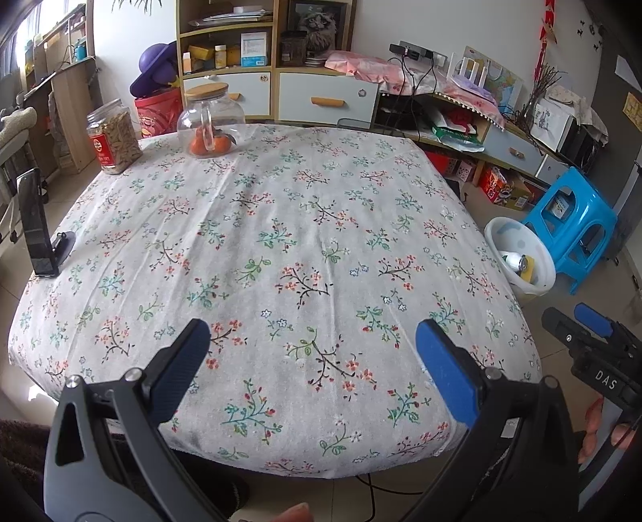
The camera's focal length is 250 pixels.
From the viewpoint, the spot at pixel (320,264) is farther than the spot at pixel (388,403) by approximately 10 cm.
From the viewpoint, the spot at pixel (149,154) is farther than the spot at pixel (118,374) by approximately 26 cm.
From the viewpoint, the spot at pixel (232,201) is farther than the spot at pixel (444,421) by approximately 17 cm.
Looking through the camera, the spot at pixel (131,123) is about 37 cm away.
